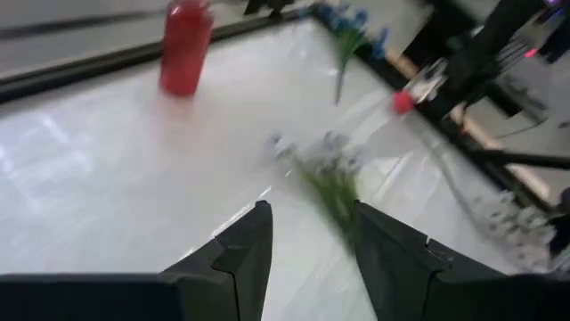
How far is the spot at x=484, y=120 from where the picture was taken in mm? 788
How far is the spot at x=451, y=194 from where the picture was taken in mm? 543
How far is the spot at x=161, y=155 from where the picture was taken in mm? 346
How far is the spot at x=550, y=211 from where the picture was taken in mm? 637
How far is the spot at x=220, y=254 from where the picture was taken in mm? 66
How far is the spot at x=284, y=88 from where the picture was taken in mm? 506
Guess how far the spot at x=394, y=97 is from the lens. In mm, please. 623
